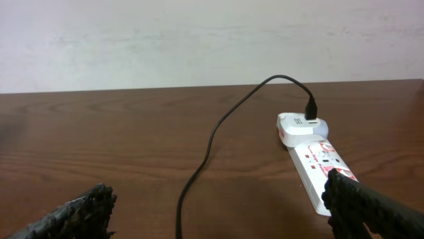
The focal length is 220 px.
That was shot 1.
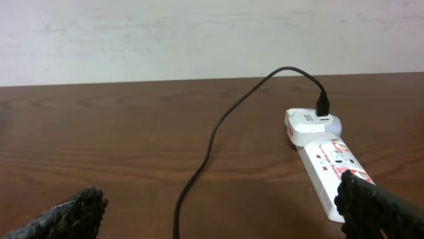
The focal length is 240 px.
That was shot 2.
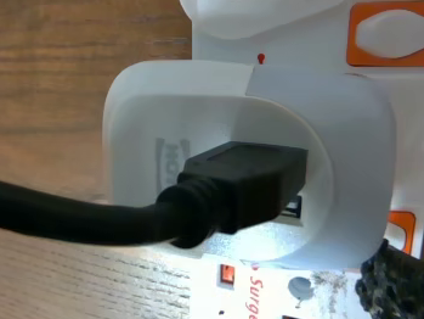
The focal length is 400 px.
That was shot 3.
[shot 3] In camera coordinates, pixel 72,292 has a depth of 19 centimeters.
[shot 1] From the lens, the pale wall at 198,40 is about 56 centimeters away.
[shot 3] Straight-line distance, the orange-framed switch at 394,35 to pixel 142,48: 9 centimeters.
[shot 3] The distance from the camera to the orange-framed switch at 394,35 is 10 centimeters.
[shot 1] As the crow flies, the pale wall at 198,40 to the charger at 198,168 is 36 centimeters.
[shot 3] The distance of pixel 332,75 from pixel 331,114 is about 1 centimeter.
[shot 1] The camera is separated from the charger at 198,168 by 34 centimeters.
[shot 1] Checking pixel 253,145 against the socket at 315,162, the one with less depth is the socket at 315,162.
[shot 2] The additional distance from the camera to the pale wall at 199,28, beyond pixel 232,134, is 14 centimeters.
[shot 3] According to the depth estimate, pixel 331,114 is 8 centimeters from the camera.
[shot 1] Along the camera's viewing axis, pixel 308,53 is 57 centimeters out.
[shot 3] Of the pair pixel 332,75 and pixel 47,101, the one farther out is pixel 47,101.
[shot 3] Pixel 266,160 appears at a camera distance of 7 centimeters.
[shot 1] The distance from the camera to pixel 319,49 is 56 centimeters.
